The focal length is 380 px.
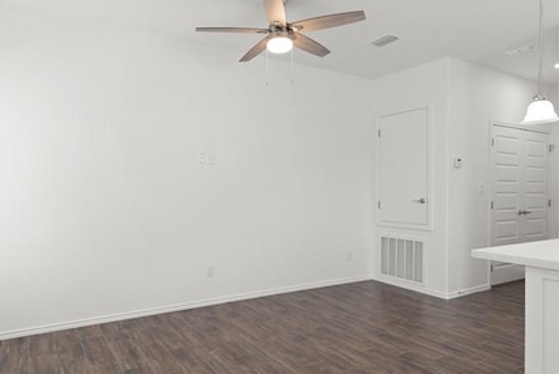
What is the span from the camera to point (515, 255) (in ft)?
6.75

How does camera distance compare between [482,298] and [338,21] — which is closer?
[338,21]

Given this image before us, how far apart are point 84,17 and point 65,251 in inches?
87.8

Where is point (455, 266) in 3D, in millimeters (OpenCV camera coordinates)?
(2130, 971, 4793)

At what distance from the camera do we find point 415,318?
396cm

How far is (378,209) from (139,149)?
345 cm

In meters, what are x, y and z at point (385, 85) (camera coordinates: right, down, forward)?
(1.49, -1.44, 5.51)

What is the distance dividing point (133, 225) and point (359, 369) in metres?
2.48

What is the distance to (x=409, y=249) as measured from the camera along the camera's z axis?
16.9ft

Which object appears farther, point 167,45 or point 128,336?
point 167,45

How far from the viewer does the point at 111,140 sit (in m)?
3.65

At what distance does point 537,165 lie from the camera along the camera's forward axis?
590 centimetres

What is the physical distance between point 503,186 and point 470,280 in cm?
142

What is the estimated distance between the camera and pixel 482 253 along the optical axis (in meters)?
2.16

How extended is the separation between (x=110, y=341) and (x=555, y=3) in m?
4.85

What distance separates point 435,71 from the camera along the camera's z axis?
4.88 metres

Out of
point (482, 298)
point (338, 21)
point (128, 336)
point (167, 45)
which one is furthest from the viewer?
point (482, 298)

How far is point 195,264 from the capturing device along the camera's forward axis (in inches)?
163

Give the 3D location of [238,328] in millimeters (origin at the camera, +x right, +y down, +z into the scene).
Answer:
(-402, 1350, 3553)

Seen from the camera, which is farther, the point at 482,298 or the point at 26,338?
the point at 482,298

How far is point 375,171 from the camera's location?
18.5 feet

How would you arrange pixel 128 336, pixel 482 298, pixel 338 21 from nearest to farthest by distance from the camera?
pixel 338 21
pixel 128 336
pixel 482 298

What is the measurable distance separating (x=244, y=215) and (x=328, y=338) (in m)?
1.72
